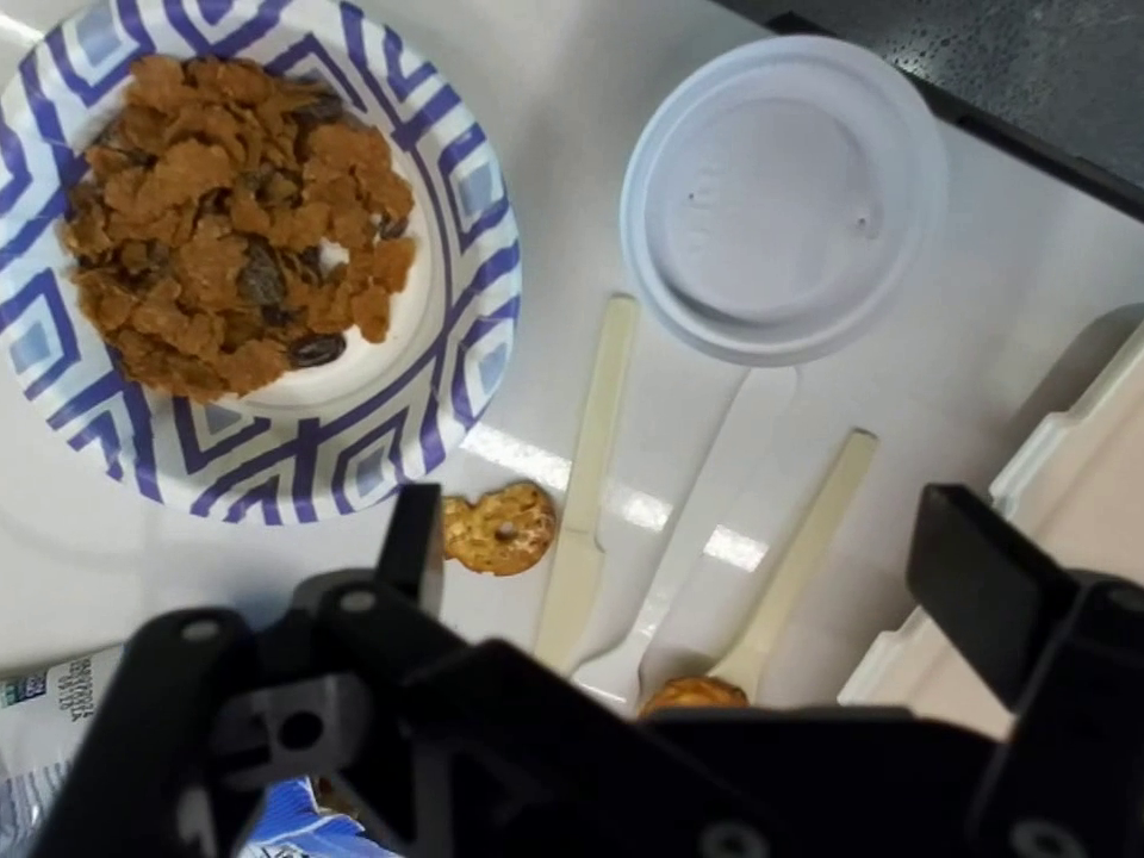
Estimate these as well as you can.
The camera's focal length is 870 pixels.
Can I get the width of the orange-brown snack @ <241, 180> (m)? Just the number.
0.097
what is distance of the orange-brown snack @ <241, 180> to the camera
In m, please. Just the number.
0.250
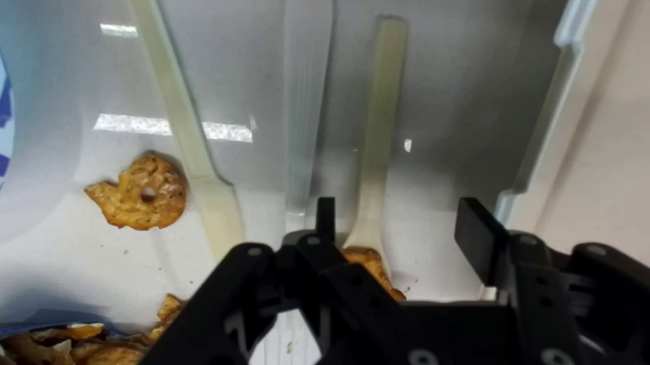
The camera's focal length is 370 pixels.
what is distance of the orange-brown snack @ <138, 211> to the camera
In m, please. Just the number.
0.163
